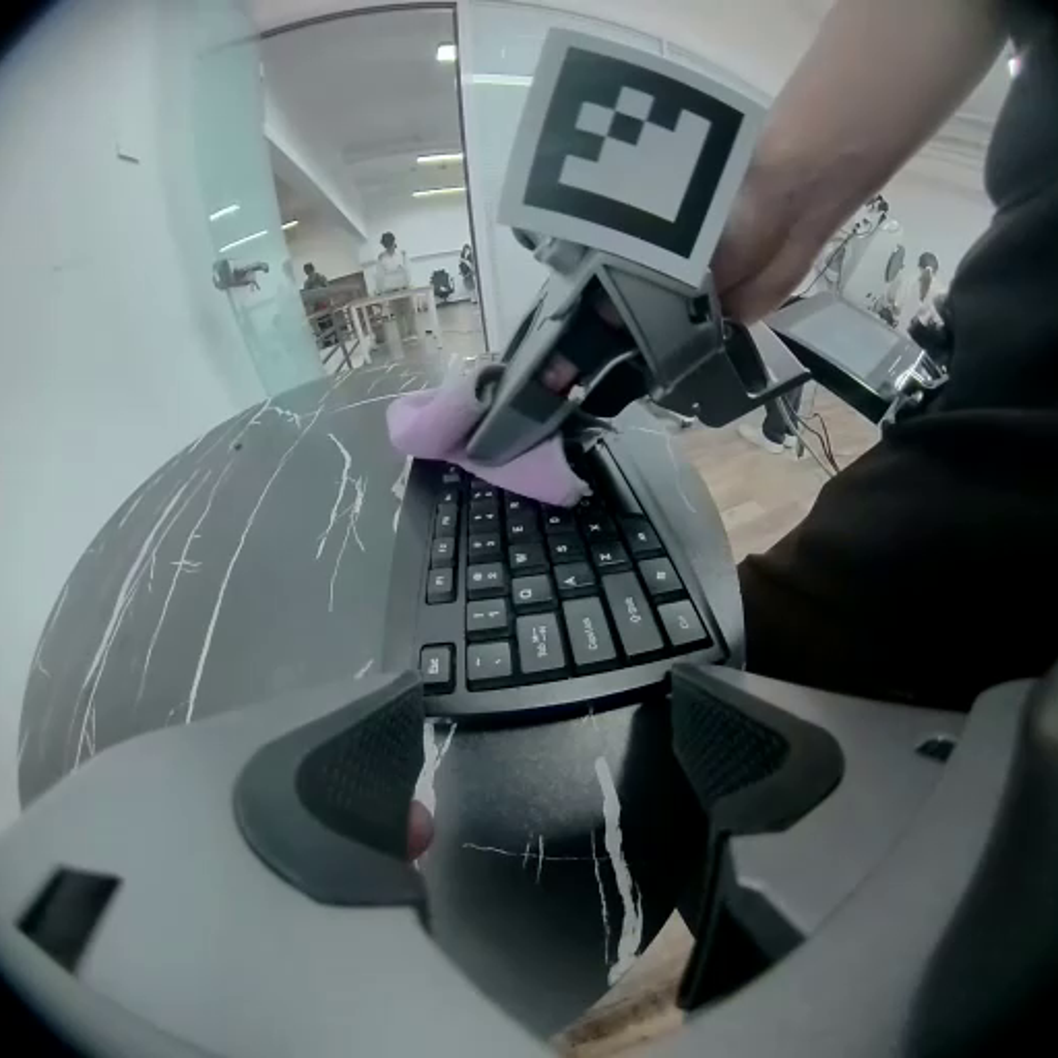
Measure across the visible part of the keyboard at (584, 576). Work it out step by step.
True size ≈ 12.1 cm
Endpoints: (418, 592), (688, 567)
Apparent size = sqrt((688 - 418)^2 + (592 - 567)^2) = 271 px
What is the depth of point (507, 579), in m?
0.134
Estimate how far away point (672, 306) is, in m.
0.085
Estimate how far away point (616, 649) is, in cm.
11.1
